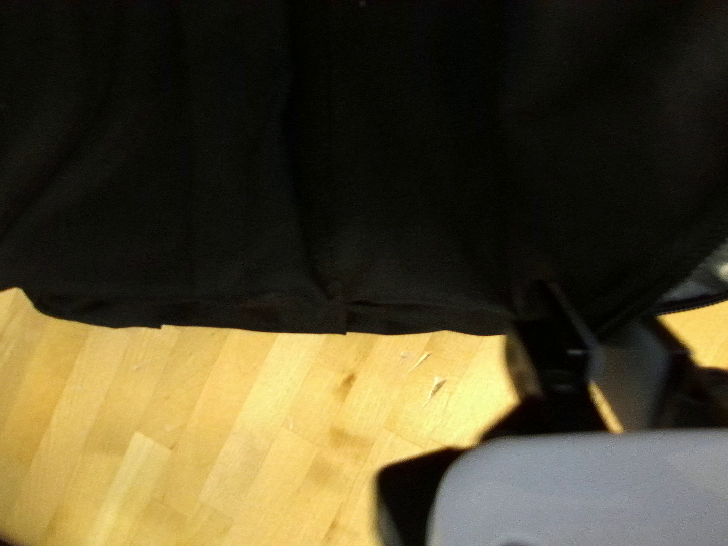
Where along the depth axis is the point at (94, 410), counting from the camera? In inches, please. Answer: Close to 13.9 inches.
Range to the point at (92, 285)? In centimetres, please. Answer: 21.8 centimetres.
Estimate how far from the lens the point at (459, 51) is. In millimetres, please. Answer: Estimated at 181 millimetres.
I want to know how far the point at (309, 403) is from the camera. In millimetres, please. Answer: Its depth is about 334 millimetres.
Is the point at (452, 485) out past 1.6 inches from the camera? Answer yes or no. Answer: Yes.
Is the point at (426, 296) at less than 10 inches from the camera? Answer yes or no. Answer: Yes.
